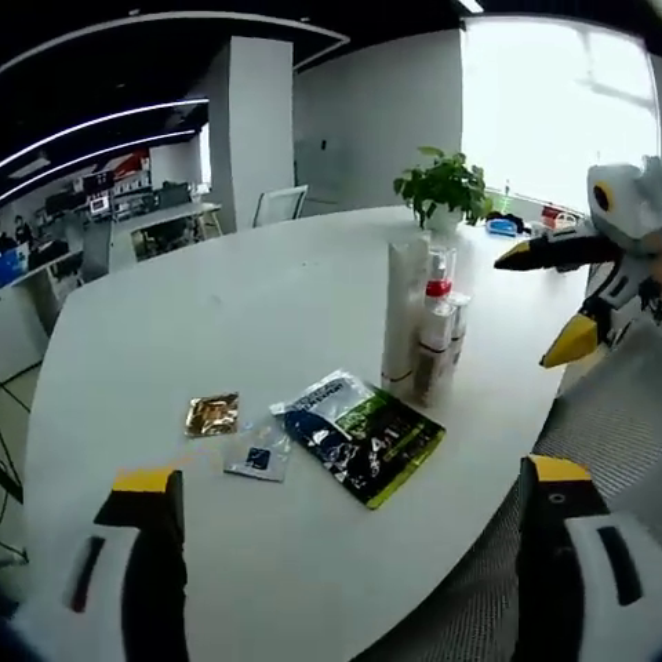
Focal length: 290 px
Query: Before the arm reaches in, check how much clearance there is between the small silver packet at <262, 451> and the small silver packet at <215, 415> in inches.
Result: 0.5 in
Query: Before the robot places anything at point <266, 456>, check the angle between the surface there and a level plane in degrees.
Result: 3 degrees
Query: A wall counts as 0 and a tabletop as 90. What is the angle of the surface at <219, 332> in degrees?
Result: 90 degrees
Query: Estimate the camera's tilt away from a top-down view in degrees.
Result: 58 degrees
